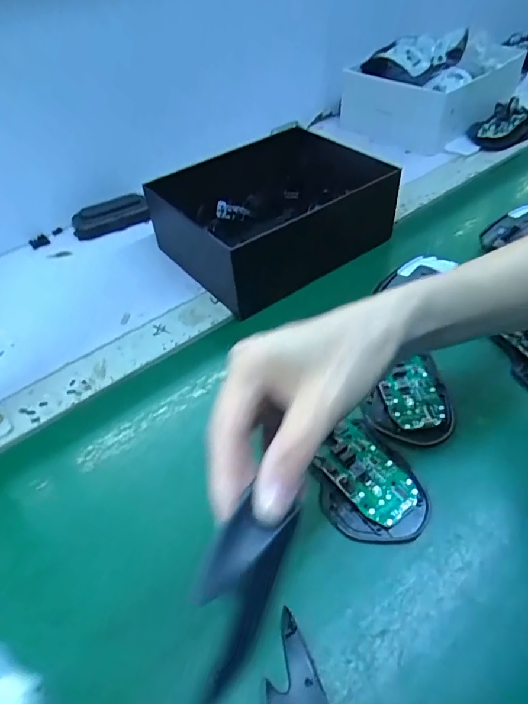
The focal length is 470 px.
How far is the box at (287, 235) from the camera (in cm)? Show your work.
Opposite edges: (169, 258), (400, 169)
Real size ≈ 28.6 cm
Size in the image = √((400 − 169)² + (258 − 169)²) = 248 px
Distance from the camera = focal length × real size / size in the image = 470 × 28.6 / 248 = 54.2 cm
